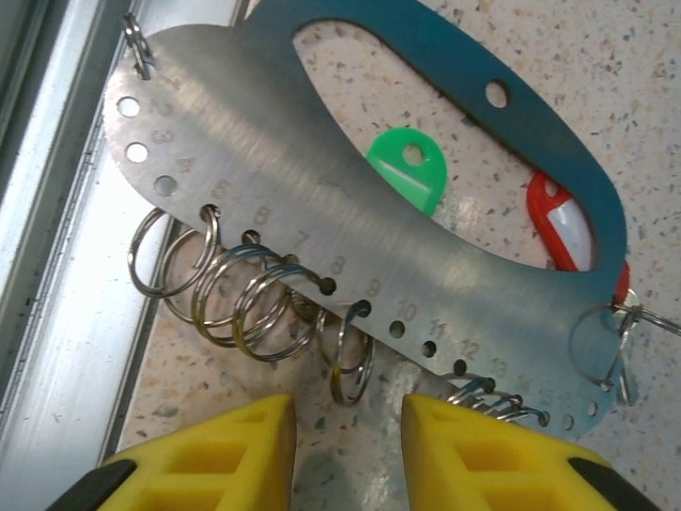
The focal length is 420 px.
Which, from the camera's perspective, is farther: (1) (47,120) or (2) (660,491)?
(2) (660,491)

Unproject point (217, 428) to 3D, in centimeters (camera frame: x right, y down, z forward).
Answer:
(-2.2, 3.1, 7.4)

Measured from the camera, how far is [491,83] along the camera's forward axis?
116mm

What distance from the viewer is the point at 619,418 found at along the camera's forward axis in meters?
0.134

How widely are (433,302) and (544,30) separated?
3.44 inches

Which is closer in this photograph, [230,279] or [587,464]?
[587,464]

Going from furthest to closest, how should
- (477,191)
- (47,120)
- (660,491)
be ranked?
(660,491), (477,191), (47,120)

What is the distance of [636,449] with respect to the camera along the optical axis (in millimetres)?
136

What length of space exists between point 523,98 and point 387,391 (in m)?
0.089

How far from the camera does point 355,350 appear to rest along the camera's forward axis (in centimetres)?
10.5

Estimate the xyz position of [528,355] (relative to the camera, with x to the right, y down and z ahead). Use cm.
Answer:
(5.2, 2.8, 11.4)

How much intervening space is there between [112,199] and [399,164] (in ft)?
0.222

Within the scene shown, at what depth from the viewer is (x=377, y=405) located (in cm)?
10.7

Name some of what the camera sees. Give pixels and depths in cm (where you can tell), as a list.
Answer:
- metal rail (63, 266): 8.9 cm
- keyring (327, 285)

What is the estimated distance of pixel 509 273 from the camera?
114 mm

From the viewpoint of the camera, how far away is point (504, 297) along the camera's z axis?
0.372ft

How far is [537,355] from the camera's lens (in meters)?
0.115
